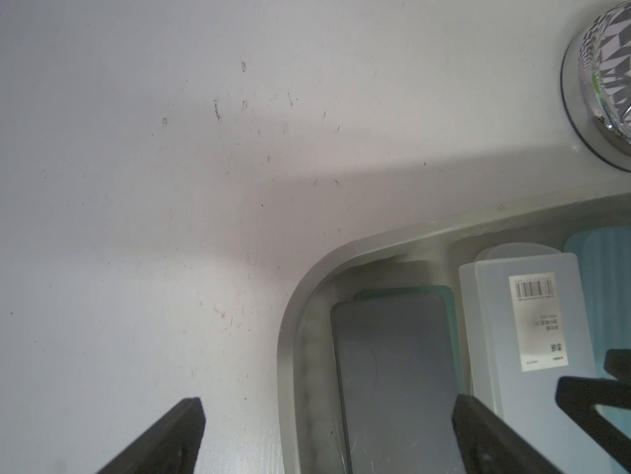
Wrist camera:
Let me check the distance from the point at <76, 136> to the point at <564, 79>. Measure in centimetres. Return JSON. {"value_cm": 43.6}
What is the true 3D distance from the point at <132, 223> to the point at <334, 143>? Measure in centimetres. Return JSON. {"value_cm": 17.5}
How far from the camera would you say the point at <564, 79> is? Measure in centimetres. Return JSON. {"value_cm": 26.6}
Is the point at <200, 82> at less than 10 centimeters from the camera? Return JSON. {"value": false}
Estimate the real-world distance between the point at <200, 82> and the point at <169, 46>. Measure in centimetres. Return JSON. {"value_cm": 4.1}
Report the depth value at the point at <169, 46>. Measure in centimetres. Return JSON. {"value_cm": 22.3}
Find the depth of the point at <76, 136>. Measure in centimetres. Return JSON. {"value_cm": 20.3}
From this vantage point, how far off is the point at <132, 223>? Measure in centimetres. Return JSON. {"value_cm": 20.0}
